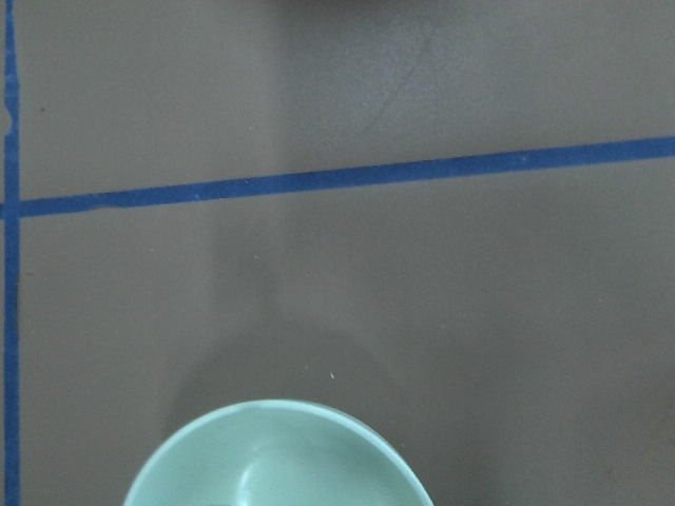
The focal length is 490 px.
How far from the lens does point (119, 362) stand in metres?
0.264

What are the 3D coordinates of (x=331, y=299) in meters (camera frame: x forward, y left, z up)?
(0.250, 0.004, -0.025)

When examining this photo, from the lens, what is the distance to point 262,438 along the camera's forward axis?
0.785 feet

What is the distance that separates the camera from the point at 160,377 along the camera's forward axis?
26.0 centimetres

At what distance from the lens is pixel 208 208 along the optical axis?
0.262 metres

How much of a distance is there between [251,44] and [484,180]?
0.472 feet

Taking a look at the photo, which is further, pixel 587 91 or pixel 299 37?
pixel 299 37

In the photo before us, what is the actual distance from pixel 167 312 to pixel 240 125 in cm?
10.8

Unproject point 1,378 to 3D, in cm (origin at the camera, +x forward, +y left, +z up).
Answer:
(27.4, 19.0, -7.2)

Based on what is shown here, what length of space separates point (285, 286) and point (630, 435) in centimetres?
17.9

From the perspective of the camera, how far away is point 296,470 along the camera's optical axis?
9.56 inches

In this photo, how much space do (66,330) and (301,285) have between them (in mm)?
135

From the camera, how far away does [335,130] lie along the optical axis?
0.255 meters

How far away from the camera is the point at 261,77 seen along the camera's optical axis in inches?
10.33

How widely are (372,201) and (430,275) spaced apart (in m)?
0.048

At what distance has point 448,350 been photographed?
240mm

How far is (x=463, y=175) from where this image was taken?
244mm

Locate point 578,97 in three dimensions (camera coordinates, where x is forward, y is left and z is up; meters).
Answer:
(0.239, -0.117, 0.076)

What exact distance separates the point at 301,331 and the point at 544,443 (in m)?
0.129

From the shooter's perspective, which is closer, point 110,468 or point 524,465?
point 524,465
